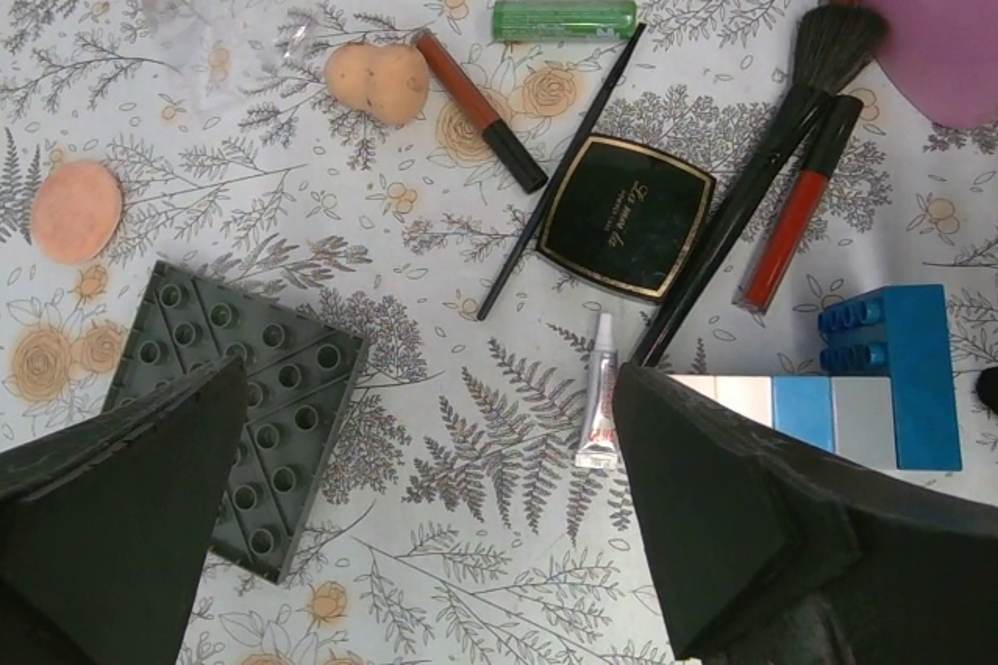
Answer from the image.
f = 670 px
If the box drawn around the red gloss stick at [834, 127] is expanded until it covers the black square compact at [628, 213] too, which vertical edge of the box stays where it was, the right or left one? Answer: right
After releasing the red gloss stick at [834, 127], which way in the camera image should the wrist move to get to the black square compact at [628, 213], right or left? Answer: left
